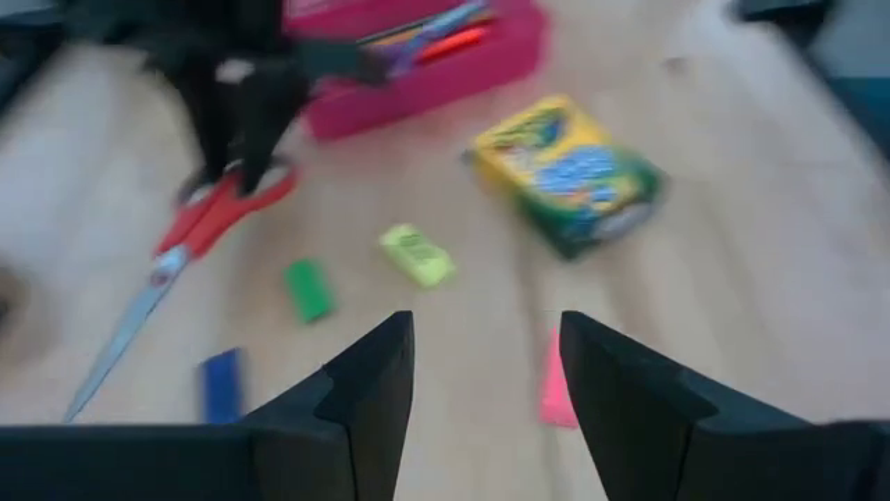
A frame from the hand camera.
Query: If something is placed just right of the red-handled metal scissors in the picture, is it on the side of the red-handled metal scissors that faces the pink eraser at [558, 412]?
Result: yes
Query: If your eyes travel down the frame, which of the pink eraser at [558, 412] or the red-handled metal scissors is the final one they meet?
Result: the pink eraser
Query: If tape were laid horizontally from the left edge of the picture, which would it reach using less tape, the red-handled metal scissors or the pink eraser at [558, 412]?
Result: the red-handled metal scissors
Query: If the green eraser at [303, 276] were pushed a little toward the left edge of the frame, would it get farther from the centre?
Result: yes
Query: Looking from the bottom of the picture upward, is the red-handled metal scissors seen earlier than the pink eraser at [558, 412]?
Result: no
